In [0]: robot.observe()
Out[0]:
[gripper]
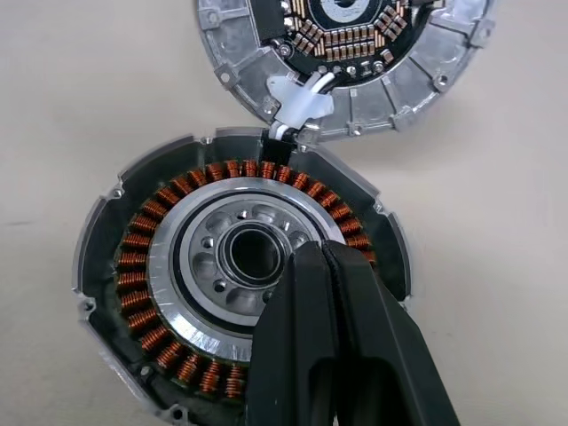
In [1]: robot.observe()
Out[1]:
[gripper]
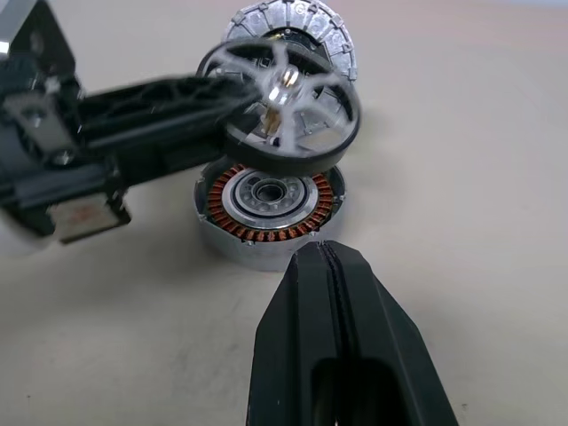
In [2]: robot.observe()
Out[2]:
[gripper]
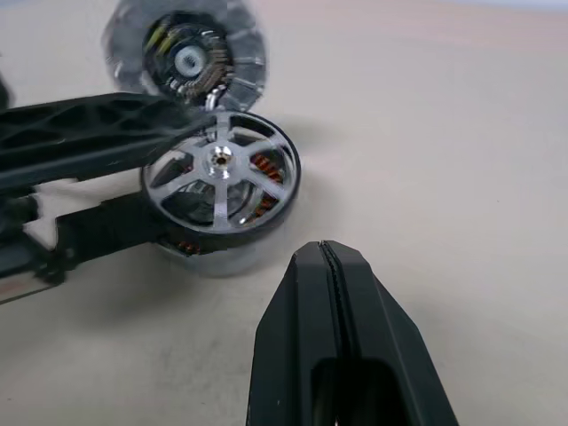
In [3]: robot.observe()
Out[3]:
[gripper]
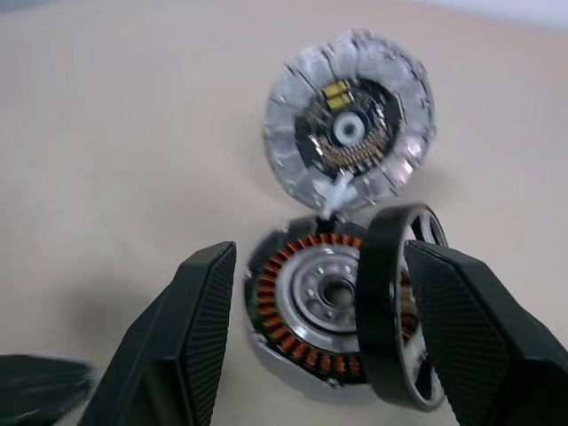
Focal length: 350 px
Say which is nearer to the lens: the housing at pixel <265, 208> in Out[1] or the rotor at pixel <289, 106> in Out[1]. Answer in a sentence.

Comparing the housing at pixel <265, 208> in Out[1] with the rotor at pixel <289, 106> in Out[1], the nearer to the camera is the rotor.

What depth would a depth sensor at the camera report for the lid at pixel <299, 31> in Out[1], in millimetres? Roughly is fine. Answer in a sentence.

From the lens, the lid at pixel <299, 31> in Out[1] is about 223 mm away.

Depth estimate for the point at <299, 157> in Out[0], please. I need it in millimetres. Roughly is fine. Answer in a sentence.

The camera is separated from the point at <299, 157> in Out[0] by 126 mm.

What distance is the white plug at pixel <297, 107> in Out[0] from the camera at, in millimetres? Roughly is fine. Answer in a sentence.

Along the camera's viewing axis, the white plug at pixel <297, 107> in Out[0] is 118 mm out.

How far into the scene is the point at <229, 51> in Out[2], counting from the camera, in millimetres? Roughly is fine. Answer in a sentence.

The point at <229, 51> in Out[2] appears at a camera distance of 173 mm.

